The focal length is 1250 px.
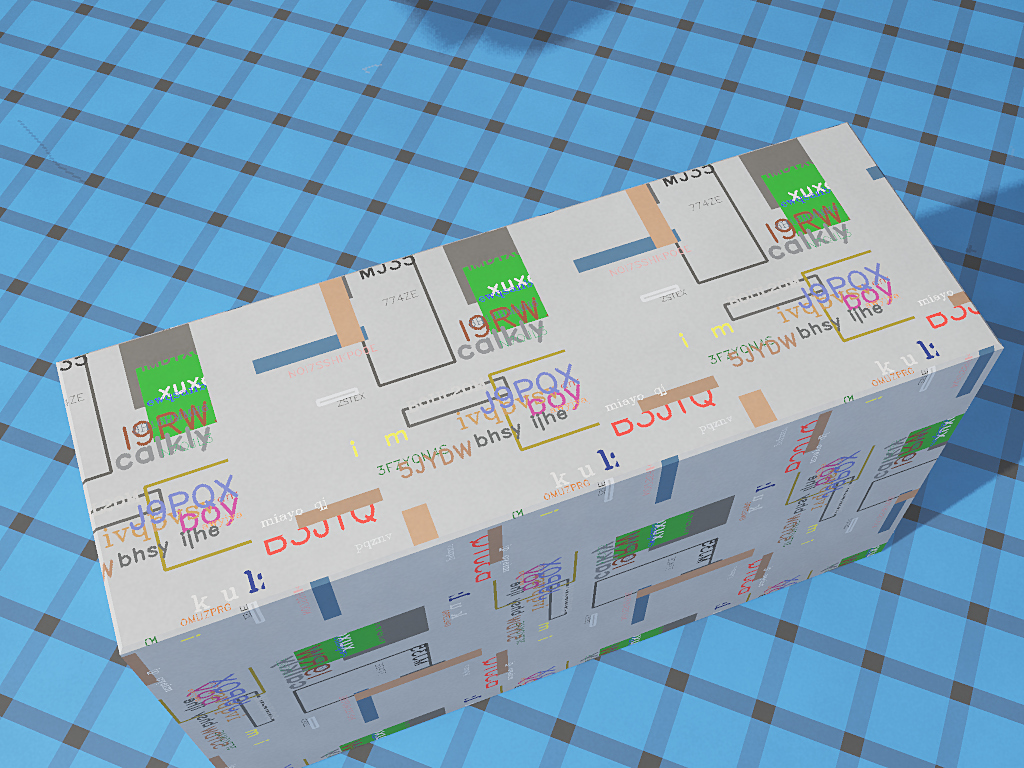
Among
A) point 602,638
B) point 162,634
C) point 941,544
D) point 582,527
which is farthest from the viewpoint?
point 941,544

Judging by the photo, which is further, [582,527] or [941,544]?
[941,544]

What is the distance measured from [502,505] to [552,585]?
0.127ft

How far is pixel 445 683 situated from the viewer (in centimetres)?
27.0

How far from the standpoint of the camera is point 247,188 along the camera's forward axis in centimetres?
37.1

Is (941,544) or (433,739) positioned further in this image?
(941,544)

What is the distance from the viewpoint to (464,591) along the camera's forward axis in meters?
0.231

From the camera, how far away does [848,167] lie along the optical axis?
0.819ft

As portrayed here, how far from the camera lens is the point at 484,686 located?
0.923 feet

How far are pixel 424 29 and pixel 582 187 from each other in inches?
3.26

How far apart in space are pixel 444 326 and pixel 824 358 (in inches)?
2.74

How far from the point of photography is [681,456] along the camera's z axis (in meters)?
0.217

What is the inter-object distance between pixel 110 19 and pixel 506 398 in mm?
257

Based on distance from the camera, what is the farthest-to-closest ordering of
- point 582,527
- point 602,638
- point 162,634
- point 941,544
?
point 941,544 → point 602,638 → point 582,527 → point 162,634

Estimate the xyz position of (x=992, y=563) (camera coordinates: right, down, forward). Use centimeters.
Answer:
(11.8, 4.4, 30.6)

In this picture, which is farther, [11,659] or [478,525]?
[11,659]

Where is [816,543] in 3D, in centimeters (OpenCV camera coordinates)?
(6.9, 3.6, 28.3)

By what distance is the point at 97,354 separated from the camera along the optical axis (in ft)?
0.750

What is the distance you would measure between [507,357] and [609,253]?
0.100 feet

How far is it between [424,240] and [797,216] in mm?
142

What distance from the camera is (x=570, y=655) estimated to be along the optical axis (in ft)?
0.937

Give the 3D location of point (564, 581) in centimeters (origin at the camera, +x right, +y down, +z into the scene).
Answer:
(1.0, 3.9, 24.5)

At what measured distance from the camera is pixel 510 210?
1.198 feet
